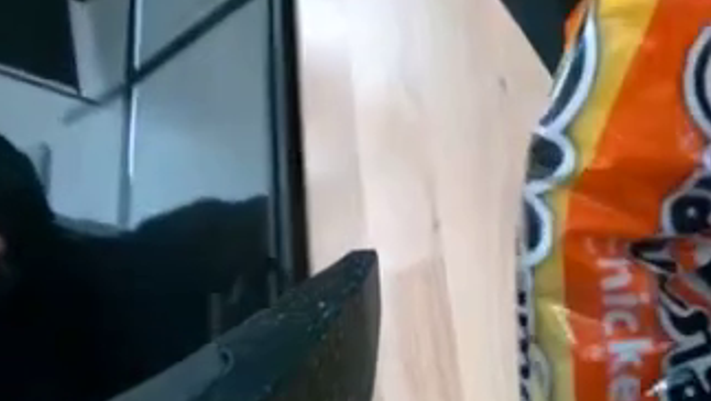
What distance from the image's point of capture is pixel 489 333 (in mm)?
306

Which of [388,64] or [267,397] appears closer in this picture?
[267,397]

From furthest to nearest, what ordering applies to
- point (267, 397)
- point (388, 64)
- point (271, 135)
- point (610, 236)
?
point (271, 135)
point (388, 64)
point (610, 236)
point (267, 397)

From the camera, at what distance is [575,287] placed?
87mm

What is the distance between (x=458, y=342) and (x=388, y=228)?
0.242 feet

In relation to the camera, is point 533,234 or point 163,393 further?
point 533,234

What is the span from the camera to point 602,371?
8.5 centimetres

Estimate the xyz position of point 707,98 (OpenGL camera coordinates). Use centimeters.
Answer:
(4.1, 1.2, -7.7)

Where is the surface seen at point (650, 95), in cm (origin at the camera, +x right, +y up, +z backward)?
(3.4, 1.2, -7.9)

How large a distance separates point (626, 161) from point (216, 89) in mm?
446

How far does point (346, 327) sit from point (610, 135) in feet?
0.125

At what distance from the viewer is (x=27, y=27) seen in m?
2.472

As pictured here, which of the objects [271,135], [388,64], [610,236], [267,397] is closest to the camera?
[267,397]

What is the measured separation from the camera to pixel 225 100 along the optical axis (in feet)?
1.626

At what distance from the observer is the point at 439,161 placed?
0.348m

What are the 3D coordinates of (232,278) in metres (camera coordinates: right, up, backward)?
(-0.069, -0.045, -0.438)

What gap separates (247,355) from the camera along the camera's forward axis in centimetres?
7.4

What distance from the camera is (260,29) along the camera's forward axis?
482 mm

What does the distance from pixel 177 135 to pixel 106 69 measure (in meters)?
0.151

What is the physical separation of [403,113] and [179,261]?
19.9 centimetres

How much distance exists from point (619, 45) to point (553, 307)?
0.034 m

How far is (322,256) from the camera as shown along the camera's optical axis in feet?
1.303

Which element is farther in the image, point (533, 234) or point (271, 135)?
point (271, 135)
